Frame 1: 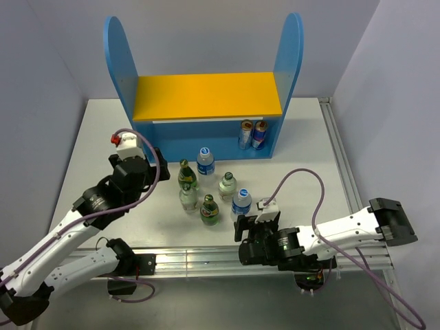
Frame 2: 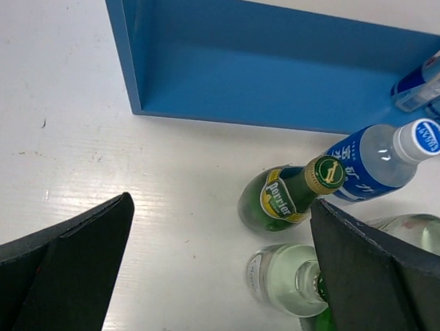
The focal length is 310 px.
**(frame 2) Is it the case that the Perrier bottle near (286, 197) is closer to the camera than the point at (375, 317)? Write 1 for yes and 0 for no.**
0

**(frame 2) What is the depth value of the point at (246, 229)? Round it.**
~15 inches

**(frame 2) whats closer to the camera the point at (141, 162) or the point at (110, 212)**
the point at (110, 212)

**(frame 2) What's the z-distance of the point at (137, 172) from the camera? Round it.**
~15 inches

